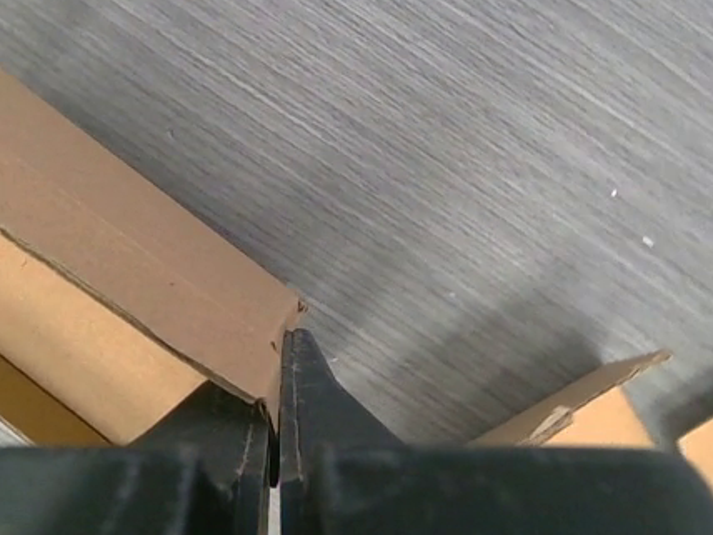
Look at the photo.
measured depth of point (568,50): 24.6 cm
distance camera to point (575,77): 24.7 cm
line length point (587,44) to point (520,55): 2.5 cm
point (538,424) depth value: 19.6 cm
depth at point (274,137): 23.7 cm
